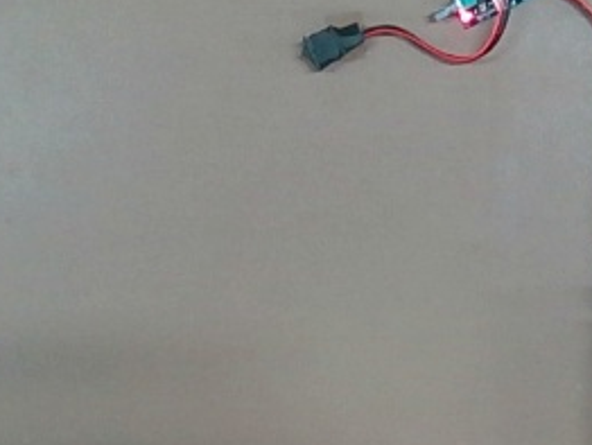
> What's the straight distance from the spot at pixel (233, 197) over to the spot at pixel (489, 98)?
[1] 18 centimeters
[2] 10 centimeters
[1] 18 centimeters
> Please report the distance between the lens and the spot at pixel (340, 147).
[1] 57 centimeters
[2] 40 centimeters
[1] 57 centimeters
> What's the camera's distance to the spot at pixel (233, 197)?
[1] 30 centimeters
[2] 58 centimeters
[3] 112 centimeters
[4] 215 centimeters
[2] 58 centimeters
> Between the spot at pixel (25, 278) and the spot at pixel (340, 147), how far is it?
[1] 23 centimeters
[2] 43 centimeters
[1] 23 centimeters
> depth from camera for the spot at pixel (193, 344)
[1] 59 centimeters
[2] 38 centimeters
[1] 59 centimeters
